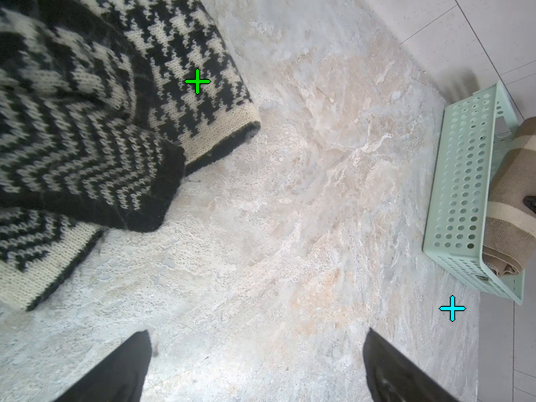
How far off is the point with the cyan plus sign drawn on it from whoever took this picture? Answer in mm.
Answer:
475 mm
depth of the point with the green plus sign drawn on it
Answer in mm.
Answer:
176 mm
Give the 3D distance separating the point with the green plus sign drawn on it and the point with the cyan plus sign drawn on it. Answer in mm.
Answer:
607 mm
